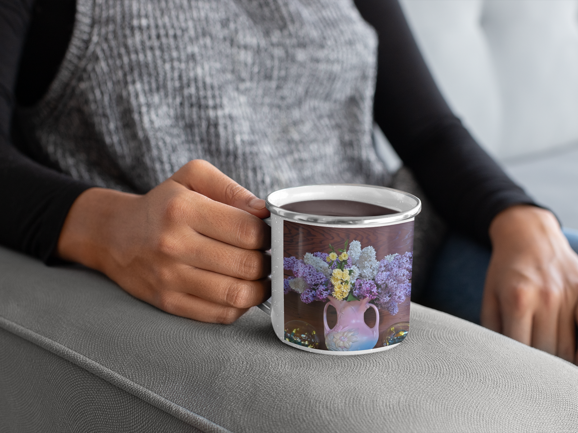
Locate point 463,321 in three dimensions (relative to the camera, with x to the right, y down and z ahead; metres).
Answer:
(0.17, 0.10, 0.50)

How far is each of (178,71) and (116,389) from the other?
0.43 meters

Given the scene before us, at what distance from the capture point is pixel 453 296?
733 mm

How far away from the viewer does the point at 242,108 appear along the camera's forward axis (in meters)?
0.75

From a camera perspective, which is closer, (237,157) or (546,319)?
(546,319)

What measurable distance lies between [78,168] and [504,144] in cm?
109

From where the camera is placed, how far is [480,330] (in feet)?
1.57

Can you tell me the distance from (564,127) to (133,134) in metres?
1.24

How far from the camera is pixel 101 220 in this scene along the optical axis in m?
0.53

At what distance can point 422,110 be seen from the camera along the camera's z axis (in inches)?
34.9

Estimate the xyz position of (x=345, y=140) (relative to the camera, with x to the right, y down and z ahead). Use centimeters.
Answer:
(10, -14, 89)

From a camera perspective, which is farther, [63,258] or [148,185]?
[148,185]

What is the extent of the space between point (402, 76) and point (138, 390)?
718 mm

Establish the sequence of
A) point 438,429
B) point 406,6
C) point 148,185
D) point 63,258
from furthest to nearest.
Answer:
point 406,6 → point 148,185 → point 63,258 → point 438,429

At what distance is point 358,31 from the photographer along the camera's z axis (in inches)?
32.4

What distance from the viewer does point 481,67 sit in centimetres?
124

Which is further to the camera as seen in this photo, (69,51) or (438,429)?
(69,51)

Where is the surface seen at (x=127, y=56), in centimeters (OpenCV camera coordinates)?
(-21, -21, 65)

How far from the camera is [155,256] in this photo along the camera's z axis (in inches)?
18.4

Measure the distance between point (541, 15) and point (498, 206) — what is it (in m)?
0.87

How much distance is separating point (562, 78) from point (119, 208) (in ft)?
4.31

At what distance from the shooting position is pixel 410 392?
1.20ft

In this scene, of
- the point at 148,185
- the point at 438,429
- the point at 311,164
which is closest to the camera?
the point at 438,429
